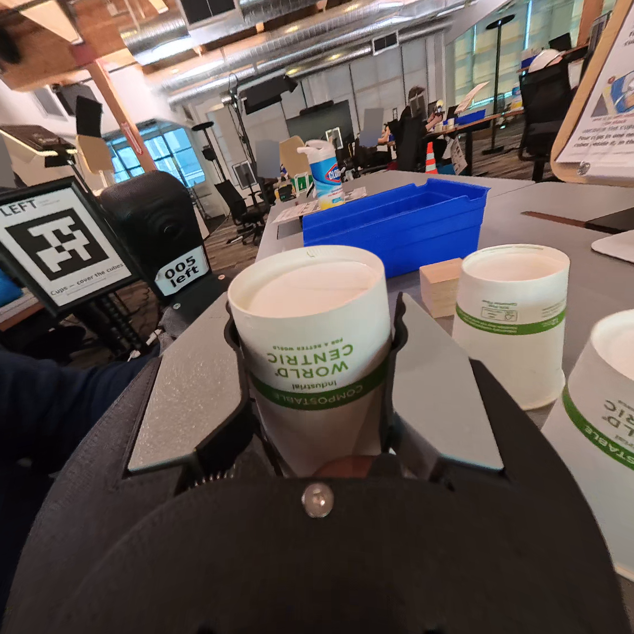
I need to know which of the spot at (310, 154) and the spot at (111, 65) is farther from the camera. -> the spot at (111, 65)
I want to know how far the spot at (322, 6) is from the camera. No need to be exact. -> about 4.5m
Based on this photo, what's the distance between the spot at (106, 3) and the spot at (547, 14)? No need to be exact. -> about 7.1m
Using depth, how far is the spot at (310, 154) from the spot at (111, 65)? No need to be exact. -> about 5.6m
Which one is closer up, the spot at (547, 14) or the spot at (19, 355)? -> the spot at (19, 355)
